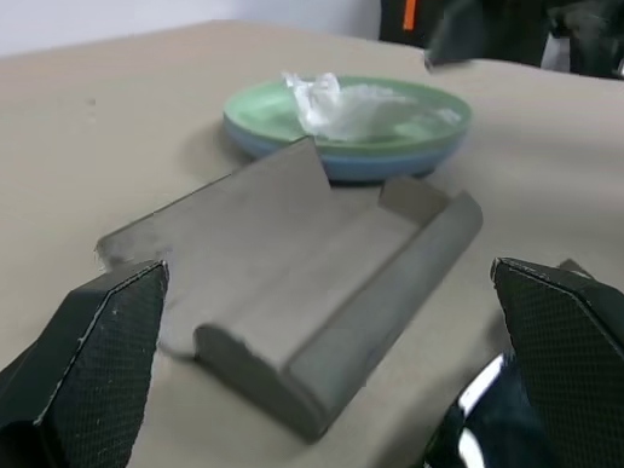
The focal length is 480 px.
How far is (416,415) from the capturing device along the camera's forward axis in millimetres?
174

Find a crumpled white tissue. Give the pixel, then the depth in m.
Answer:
[319,99], 0.375 m

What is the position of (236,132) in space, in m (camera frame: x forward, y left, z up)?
(0.340, 0.054, 0.073)

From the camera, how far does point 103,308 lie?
0.072 m

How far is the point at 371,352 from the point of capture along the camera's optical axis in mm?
182

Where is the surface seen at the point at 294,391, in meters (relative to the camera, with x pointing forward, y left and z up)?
(0.156, 0.006, -0.052)

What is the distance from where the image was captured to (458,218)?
249mm

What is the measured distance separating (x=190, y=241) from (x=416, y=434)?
0.427ft

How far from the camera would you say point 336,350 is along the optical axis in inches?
6.65

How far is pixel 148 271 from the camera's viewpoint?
0.092 meters

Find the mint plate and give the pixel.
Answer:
(423, 97)

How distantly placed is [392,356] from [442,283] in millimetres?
58

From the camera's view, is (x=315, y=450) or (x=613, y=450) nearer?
(x=613, y=450)

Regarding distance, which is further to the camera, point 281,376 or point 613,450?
point 281,376

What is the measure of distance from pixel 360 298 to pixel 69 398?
14.0 cm

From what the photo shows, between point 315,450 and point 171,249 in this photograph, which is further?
point 171,249

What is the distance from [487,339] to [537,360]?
5.11 inches

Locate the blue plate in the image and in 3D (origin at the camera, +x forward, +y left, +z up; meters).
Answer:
[386,166], at (0.316, -0.049, 0.044)

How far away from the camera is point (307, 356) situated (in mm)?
162

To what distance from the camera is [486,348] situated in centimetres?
20.3
